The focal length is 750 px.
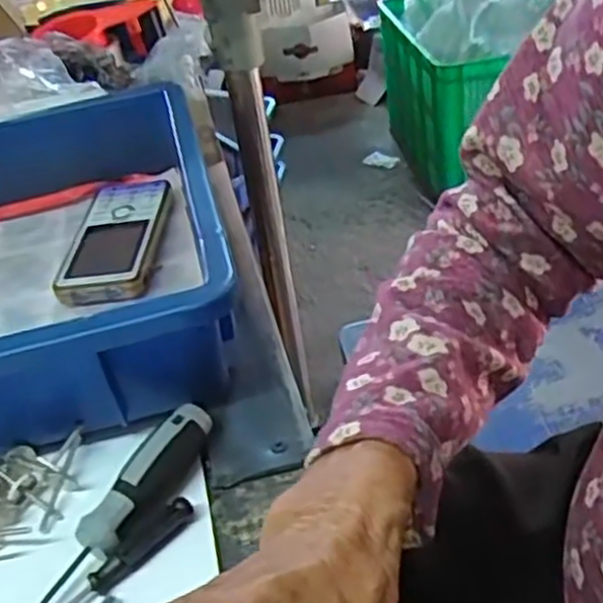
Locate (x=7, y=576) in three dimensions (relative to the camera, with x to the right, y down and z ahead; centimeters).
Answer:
(-12.7, 11.8, 33.3)

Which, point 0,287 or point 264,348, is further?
point 0,287

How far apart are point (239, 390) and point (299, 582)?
0.203 m

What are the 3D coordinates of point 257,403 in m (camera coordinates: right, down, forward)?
(-0.022, 0.052, 0.384)

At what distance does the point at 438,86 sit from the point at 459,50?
47.1 cm

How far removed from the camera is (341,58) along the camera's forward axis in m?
2.759

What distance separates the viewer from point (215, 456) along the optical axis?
0.360 metres

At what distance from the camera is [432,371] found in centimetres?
27.6

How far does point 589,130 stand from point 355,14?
2.724m

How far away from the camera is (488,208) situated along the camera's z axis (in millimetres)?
332

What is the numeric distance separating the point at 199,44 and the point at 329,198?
1.254 meters

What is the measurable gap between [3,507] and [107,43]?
0.623 meters

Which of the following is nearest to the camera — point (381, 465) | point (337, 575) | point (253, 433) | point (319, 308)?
point (337, 575)

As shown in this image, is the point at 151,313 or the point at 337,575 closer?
the point at 337,575

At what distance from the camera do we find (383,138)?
2298 millimetres

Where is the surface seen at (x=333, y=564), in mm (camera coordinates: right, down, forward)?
(9, 71, 205)

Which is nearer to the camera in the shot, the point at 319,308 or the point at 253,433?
the point at 253,433

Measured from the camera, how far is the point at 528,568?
439 millimetres

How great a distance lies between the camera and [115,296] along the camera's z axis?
1.534ft

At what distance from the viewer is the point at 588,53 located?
0.260 meters

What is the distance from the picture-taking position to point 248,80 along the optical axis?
2.791ft

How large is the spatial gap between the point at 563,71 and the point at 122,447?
0.892ft

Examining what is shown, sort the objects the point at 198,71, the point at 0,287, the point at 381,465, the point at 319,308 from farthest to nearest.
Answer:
the point at 319,308, the point at 198,71, the point at 0,287, the point at 381,465
